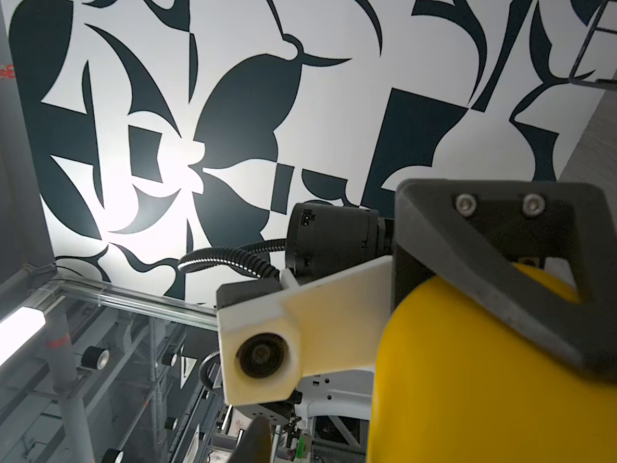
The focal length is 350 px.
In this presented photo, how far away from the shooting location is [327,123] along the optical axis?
58.4 centimetres

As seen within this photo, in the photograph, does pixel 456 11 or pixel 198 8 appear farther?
pixel 198 8

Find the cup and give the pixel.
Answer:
(559, 429)

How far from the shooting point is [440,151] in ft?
1.88

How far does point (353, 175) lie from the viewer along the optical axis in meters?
0.61

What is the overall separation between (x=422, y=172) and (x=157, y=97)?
46.2 centimetres

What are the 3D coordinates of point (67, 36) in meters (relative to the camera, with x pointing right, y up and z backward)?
(-0.379, 0.291, -0.592)

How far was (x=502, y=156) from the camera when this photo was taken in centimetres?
55.9

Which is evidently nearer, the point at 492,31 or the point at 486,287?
the point at 486,287

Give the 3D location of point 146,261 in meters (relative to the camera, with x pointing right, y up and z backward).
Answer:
(-0.336, -0.059, -0.766)

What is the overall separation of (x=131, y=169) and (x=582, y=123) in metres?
0.78

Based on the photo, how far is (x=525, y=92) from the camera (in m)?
0.51

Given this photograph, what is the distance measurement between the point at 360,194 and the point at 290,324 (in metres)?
0.51

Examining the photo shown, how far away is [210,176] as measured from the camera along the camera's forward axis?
65.9cm

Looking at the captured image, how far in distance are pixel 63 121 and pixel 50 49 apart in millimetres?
107

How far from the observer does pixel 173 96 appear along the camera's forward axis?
60.6cm

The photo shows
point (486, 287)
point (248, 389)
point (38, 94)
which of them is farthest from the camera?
point (38, 94)

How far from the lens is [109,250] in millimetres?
764
